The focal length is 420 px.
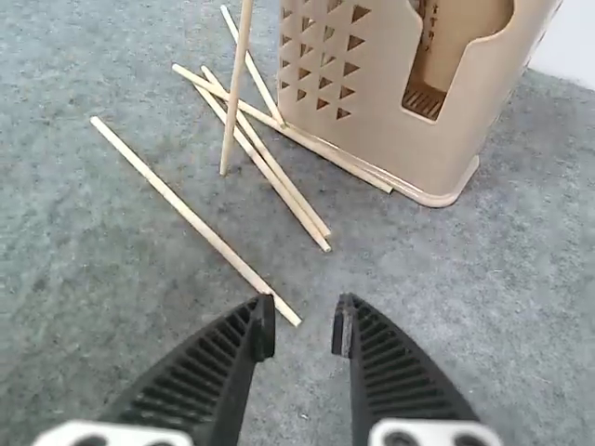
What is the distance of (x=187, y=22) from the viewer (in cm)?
39.0

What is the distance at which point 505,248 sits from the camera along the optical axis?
9.81 inches

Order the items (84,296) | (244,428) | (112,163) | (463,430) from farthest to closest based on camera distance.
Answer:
1. (112,163)
2. (84,296)
3. (244,428)
4. (463,430)

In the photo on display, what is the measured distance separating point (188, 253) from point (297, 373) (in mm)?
88

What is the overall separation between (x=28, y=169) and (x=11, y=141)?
0.032 meters

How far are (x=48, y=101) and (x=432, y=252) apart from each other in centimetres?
28.4

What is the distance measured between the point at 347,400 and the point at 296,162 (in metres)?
0.155

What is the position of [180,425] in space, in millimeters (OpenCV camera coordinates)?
(-23, 37, 77)

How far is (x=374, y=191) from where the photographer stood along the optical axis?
271 millimetres

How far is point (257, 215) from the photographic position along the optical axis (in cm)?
24.9

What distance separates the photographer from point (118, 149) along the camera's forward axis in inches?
10.80

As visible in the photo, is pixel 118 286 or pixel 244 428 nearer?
pixel 244 428

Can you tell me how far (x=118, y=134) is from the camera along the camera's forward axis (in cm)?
28.4

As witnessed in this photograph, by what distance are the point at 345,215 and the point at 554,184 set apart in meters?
0.153

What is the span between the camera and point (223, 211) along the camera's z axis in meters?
0.248

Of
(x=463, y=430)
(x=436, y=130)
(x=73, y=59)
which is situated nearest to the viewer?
(x=463, y=430)

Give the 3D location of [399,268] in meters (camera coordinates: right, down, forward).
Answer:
(0.052, 0.025, 0.233)

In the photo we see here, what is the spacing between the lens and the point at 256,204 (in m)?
0.254

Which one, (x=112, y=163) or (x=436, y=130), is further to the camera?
(x=112, y=163)

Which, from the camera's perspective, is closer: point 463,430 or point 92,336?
point 463,430

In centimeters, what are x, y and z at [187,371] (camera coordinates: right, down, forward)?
(-2.6, 3.2, 9.0)

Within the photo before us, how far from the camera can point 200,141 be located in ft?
0.938

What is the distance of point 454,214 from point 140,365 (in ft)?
0.643
